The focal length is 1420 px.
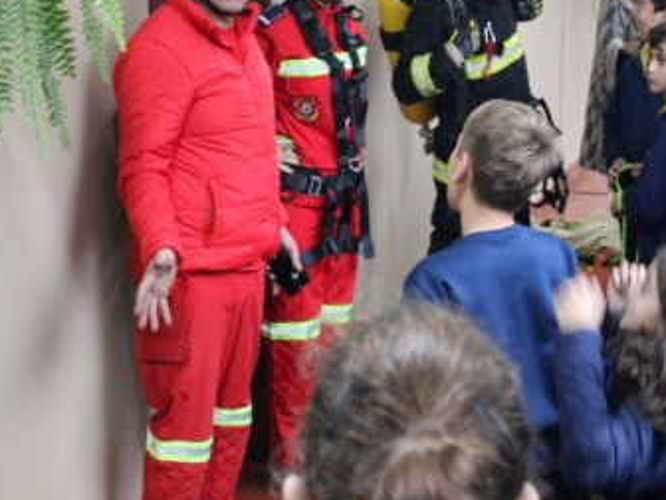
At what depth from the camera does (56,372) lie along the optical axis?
3109 millimetres

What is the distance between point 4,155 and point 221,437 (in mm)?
883

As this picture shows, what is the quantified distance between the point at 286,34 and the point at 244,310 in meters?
0.89

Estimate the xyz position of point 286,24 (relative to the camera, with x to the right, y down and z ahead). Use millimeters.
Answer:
(-124, -598, 3748)

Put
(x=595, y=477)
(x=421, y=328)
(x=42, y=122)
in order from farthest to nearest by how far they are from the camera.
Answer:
(x=42, y=122), (x=595, y=477), (x=421, y=328)

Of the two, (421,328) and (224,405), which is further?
(224,405)

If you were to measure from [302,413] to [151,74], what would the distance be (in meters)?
1.75

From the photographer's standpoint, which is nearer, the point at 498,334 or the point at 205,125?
the point at 498,334

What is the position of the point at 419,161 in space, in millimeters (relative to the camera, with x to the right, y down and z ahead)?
(323, -331, 5301)

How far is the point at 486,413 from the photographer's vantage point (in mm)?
1304

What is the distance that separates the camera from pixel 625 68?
4.39 meters

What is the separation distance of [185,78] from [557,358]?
1.18m

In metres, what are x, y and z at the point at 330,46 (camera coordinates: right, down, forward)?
(-0.01, -0.54, 3.78)

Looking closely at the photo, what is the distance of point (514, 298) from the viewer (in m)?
2.45

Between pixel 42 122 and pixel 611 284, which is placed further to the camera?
pixel 42 122

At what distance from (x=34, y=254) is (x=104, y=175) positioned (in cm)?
31

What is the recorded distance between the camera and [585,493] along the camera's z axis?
228 centimetres

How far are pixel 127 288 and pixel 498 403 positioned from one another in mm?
2145

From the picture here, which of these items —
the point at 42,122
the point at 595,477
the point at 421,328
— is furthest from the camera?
the point at 42,122

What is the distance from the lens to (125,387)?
3420mm

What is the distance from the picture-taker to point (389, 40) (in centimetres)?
454

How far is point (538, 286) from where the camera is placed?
246 centimetres

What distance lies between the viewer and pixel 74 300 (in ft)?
10.3
